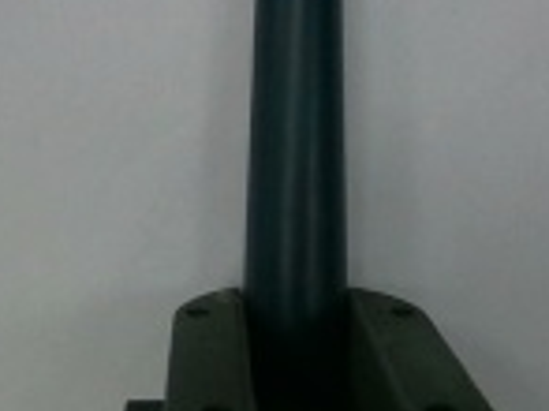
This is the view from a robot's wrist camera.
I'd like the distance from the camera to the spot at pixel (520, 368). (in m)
0.107 metres

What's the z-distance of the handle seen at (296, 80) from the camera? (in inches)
3.5 inches

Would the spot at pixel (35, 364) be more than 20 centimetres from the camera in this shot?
Nope

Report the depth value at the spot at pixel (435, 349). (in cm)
8.0 centimetres

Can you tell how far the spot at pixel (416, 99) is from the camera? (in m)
0.104 metres

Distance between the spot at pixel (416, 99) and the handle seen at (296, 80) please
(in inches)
0.9 inches

